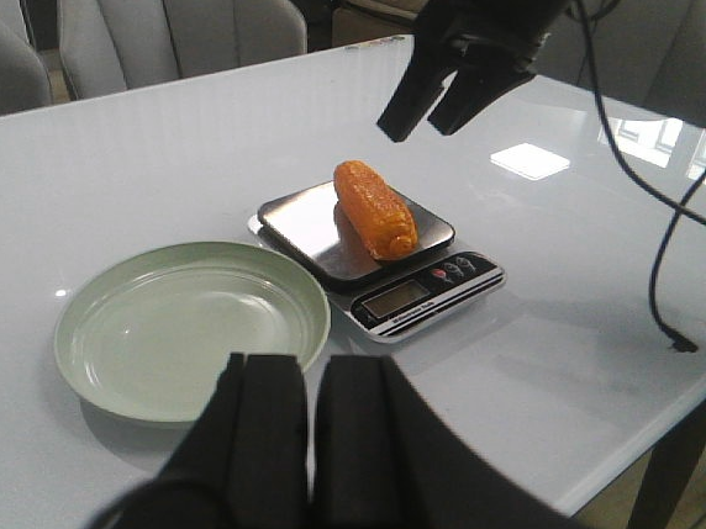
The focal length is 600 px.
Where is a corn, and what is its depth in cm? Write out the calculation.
Position in the image: (380, 216)
Edges: (352, 223), (397, 195)
Size in the image = sqrt((397 - 352)**2 + (223 - 195)**2) = 53 px
Physical size ~ 4.3 cm
Depth = focal length * physical size / size in the image = 600 * 4.3 / 53 = 48.7 cm
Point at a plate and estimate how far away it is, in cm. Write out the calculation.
Position in the image: (147, 333)
Edges: (67, 381), (308, 273)
Size in the image = sqrt((308 - 67)**2 + (381 - 273)**2) = 264 px
Physical size ~ 19.1 cm
Depth = focal length * physical size / size in the image = 600 * 19.1 / 264 = 43.4 cm
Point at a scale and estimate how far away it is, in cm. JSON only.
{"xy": [391, 299], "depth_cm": 47.1}
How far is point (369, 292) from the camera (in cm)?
47.5
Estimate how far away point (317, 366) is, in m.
0.441
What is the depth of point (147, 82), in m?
1.191
